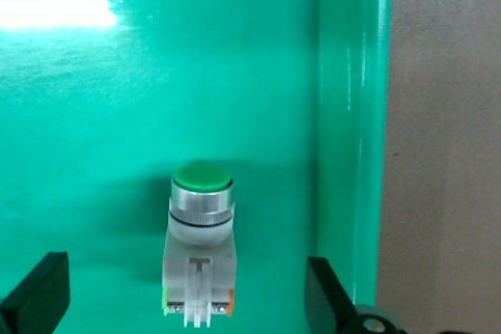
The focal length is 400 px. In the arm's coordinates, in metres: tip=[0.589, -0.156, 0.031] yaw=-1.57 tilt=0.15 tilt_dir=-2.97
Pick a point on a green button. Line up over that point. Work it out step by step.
Green button: pixel (200, 247)
Going straight down, the gripper lands at: (187, 279)
Offset right in the picture ≈ 0.005 m
Offset up in the picture ≈ 0.014 m
Picture right, in the arm's axes = (cos(yaw), sin(yaw)) = (cos(-1.57), sin(-1.57)) = (0.001, -1.000)
Picture up, in the arm's axes = (-sin(yaw), cos(yaw)) = (1.000, 0.001)
Move = offset right × picture right + offset up × picture up = 0.005 × (0.001, -1.000) + 0.014 × (1.000, 0.001) = (0.014, -0.005) m
Target = tip + move = (0.589, -0.156) + (0.014, -0.005) = (0.603, -0.161) m
Distance to move = √(0.014² + (-0.005)²) = 0.015 m
Lined up before moving (within 0.02 m)? 0.015 < 0.02, so yes
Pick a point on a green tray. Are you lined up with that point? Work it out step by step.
Green tray: pixel (2, 113)
Going straight down, the gripper lands at: (187, 279)
Offset right in the picture ≈ -0.082 m
Offset up in the picture ≈ 0.065 m
Picture right, in the arm's axes = (cos(yaw), sin(yaw)) = (cos(-1.57), sin(-1.57)) = (0.001, -1.000)
Picture up, in the arm's axes = (-sin(yaw), cos(yaw)) = (1.000, 0.001)
Move = offset right × picture right + offset up × picture up = -0.082 × (0.001, -1.000) + 0.065 × (1.000, 0.001) = (0.065, 0.082) m
Target = tip + move = (0.589, -0.156) + (0.065, 0.082) = (0.654, -0.074) m
Distance to move = √(0.065² + 0.082²) = 0.105 m
Lined up (within 0.02 m)? 0.105 ≥ 0.02, so no
